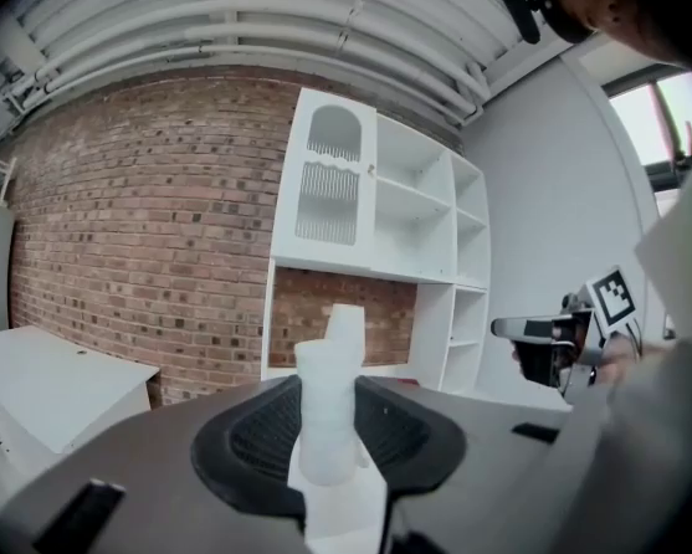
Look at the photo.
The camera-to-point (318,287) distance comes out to 0.861 m.
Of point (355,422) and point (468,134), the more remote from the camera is point (468,134).
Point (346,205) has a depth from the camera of 0.566 m.
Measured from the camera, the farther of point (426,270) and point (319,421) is point (426,270).
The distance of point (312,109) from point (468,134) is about 1.567 m.
